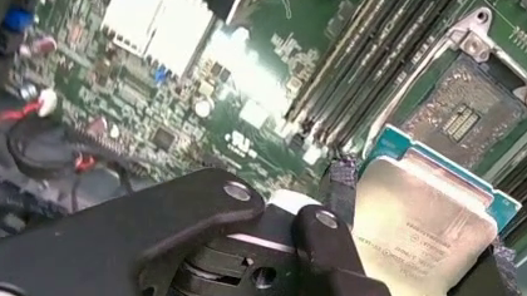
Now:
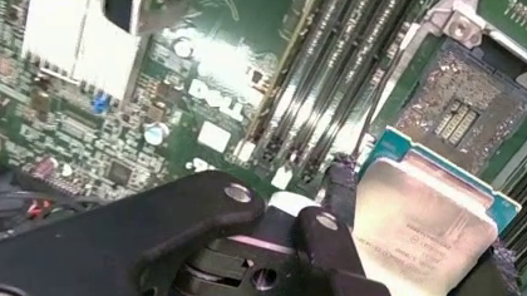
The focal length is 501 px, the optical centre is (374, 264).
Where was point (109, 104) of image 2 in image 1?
[167, 78]
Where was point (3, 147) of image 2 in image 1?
[59, 105]
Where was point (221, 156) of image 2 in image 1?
[257, 131]
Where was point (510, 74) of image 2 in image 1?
[508, 87]
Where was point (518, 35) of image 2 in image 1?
[518, 56]
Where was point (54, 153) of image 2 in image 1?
[106, 115]
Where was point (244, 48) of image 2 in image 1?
[291, 41]
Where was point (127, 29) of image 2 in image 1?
[223, 18]
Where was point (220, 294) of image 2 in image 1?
on the gripper
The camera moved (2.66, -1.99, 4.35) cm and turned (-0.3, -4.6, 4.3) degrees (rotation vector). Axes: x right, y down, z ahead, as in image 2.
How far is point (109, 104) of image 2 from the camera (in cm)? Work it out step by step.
In image 1: (167, 78)
Lens distortion: small
Corrected for the turn = (167, 78) rotated by (0.3, 4.6, -4.3) degrees = (199, 95)
Shift in x = 199 − 109 = 90 px
Pixels from centre = 199 − 374 = -175 px
Depth = (focal length × move right − pixels from centre × move ahead) / shift = (501 × 2.66 − (-175) × 4.35) / 90 = (1332.66 − (-761.25)) / 90 = 2093.91 / 90 = 23.3 cm
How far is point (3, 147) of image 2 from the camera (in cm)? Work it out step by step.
In image 1: (59, 105)
Lens distortion: too large to triangulate
Depth ≈ 25.2 cm
